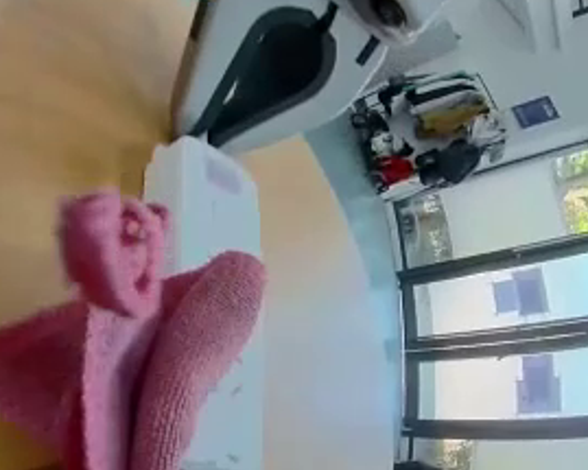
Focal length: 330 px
Guess how far point [217, 235] is from the lens. Give it in m.
0.145 meters
Guess how far point [121, 160] is from the lens. Give it in m.
0.150 meters
Guess how far point [169, 366] is from the lens. Give it in m.
0.078 meters
